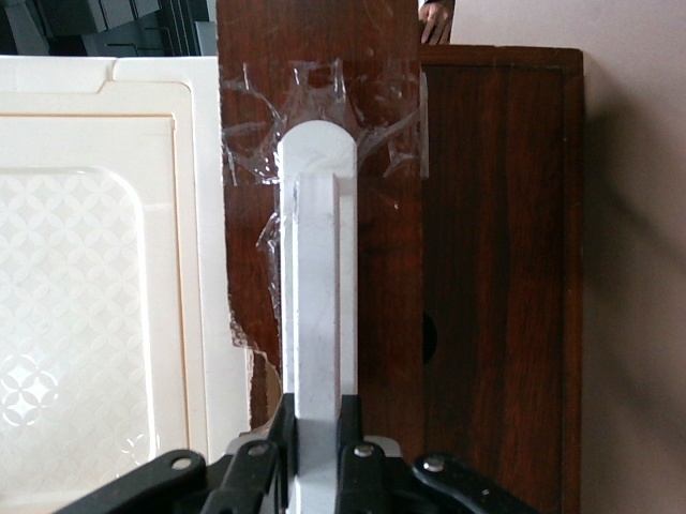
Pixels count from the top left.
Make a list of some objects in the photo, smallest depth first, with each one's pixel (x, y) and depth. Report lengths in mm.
1. clear tape: [381, 108]; 176 mm
2. brown wooden cabinet: [503, 289]; 263 mm

